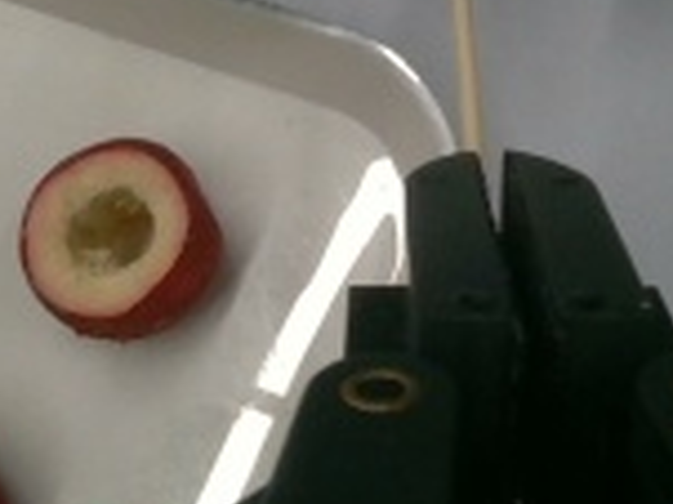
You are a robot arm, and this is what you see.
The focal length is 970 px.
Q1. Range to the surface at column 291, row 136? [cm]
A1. It's about 16.8cm away.

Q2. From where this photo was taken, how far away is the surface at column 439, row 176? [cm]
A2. About 9.8cm from the camera.

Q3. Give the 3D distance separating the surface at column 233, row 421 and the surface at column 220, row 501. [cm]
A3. Close to 1.2cm.

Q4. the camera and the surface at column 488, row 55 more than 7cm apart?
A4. Yes.

